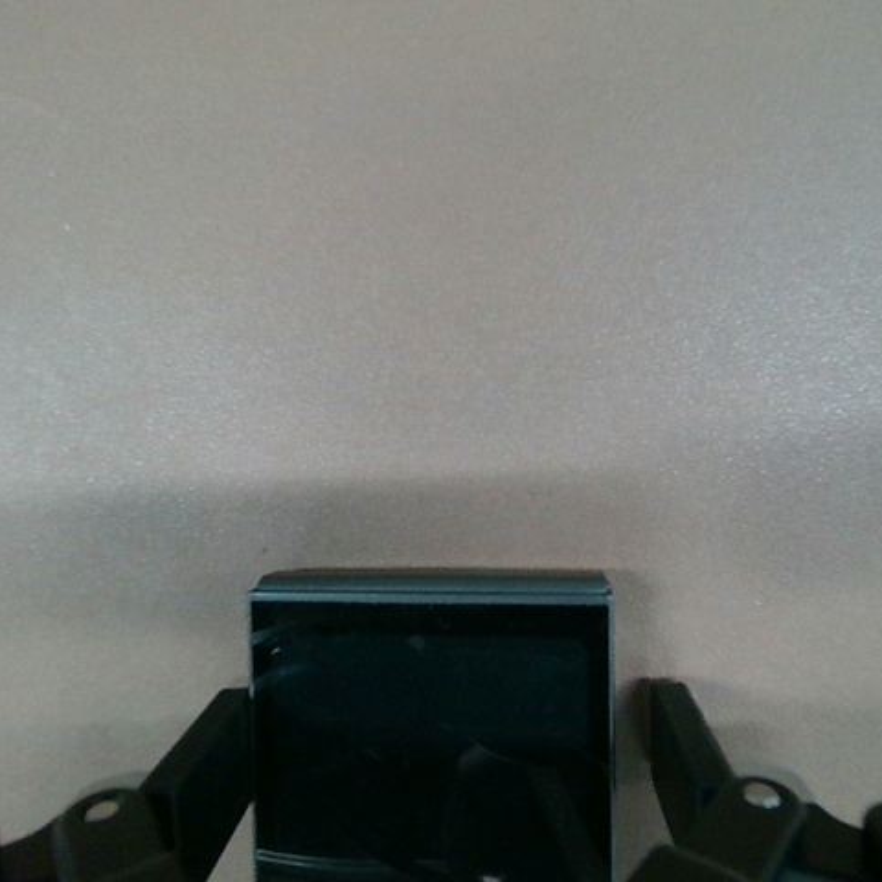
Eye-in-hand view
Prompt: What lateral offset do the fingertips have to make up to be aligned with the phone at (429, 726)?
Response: Left 3 mm.

